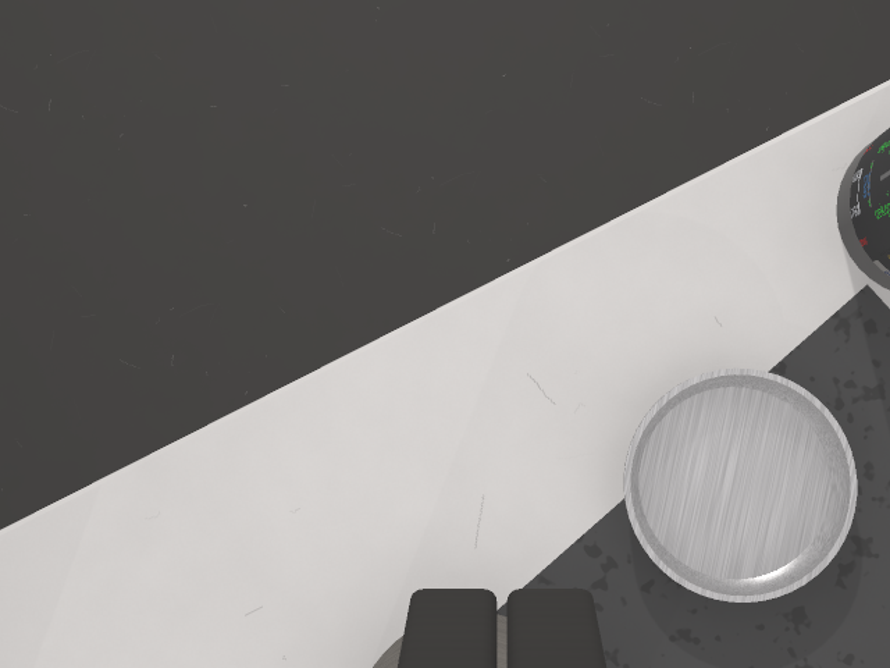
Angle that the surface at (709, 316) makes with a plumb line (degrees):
90
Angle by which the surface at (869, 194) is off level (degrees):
90
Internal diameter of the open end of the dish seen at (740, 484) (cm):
7.3
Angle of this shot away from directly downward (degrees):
6
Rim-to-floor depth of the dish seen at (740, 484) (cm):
1.0
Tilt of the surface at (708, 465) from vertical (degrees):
90
